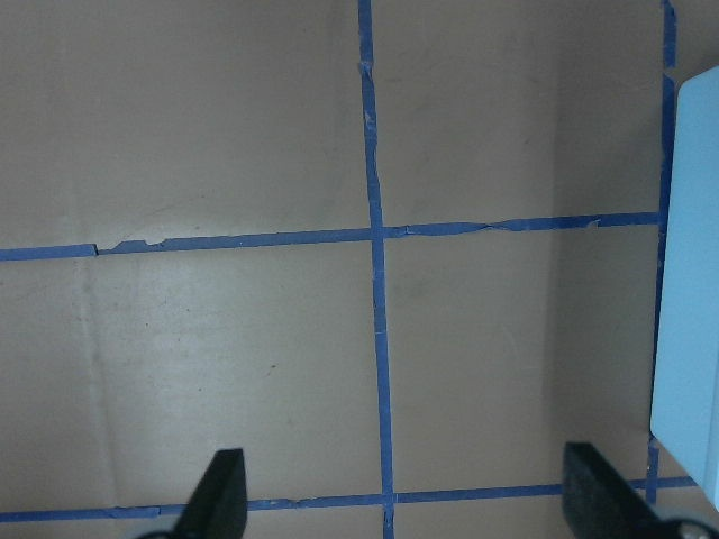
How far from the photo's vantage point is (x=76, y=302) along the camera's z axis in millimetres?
436

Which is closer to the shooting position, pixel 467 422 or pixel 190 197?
pixel 190 197

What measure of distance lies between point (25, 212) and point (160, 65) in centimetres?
16.4

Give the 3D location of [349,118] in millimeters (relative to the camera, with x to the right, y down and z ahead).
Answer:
(-13, -117, 413)

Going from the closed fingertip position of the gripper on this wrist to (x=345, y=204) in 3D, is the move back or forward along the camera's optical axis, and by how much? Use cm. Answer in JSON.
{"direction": "forward", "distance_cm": 26.5}

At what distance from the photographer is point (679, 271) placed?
0.411 metres

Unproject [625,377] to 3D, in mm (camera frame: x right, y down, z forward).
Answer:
(226, 98, 452)

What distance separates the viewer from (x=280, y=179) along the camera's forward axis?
16.55 inches

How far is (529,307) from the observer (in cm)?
44.1

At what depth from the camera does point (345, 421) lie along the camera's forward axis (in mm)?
457

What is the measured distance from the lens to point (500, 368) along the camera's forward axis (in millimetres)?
450

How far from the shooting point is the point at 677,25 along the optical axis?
40.3 centimetres

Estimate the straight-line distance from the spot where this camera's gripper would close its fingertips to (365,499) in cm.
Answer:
34.6

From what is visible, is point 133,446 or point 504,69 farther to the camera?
point 133,446

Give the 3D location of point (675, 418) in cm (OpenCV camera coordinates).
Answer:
(24.8, 12.2, 41.4)

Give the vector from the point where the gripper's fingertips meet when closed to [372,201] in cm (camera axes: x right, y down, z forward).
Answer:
(-0.6, -11.3, 26.5)

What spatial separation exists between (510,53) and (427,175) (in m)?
0.114

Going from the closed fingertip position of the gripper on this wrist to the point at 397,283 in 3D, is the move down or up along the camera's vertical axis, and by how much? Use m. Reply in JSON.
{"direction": "up", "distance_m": 0.045}

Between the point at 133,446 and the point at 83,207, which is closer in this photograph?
the point at 83,207

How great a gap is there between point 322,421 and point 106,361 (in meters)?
0.194

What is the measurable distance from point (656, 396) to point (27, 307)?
541 mm

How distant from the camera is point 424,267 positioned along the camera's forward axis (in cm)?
43.4

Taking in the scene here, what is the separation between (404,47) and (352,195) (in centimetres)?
12.2

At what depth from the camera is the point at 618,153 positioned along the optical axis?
0.419 m

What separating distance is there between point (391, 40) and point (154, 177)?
0.218 m
